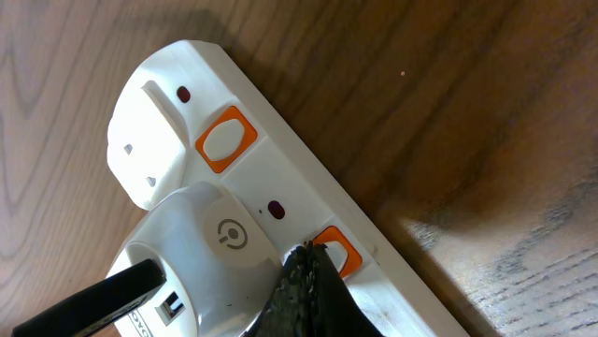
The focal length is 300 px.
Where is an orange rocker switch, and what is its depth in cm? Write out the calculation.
Position in the image: (229, 136)
Endpoints: (205, 160), (246, 120)
Apparent span = √((246 - 205)² + (160 - 120)²) = 57 px
True span ≈ 2.1 cm
Distance from the camera = focal length · true span / apparent span = 300 · 2.1 / 57 = 11.1 cm
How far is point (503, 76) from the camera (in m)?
0.082
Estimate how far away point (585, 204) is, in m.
0.080
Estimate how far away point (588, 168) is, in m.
0.078
